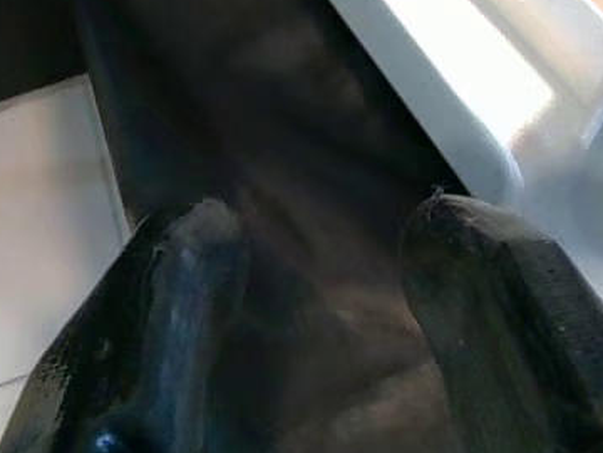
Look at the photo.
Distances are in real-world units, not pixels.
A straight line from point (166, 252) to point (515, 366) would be 1.5in long.
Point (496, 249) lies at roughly 3.1in from the camera.
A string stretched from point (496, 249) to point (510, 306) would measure 0.3in.
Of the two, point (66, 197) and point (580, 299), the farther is point (66, 197).
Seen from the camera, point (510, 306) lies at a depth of 2.8in.
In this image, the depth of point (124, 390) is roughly 2.5in.
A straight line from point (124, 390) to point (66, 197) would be 35.5in long.
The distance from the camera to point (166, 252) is 3.1in.
